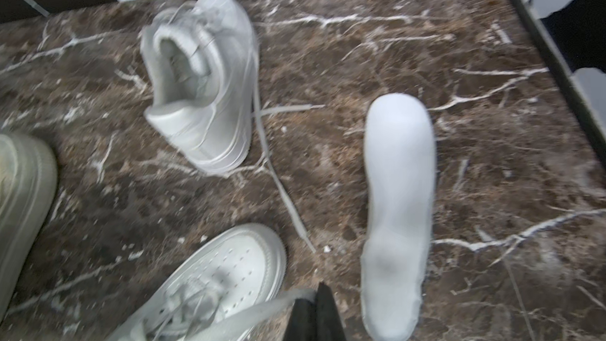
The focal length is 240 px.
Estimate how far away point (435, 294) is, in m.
0.248
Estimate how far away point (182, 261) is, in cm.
28.6
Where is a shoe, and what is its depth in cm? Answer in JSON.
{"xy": [399, 152], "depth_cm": 27.7}
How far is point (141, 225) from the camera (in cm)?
30.8
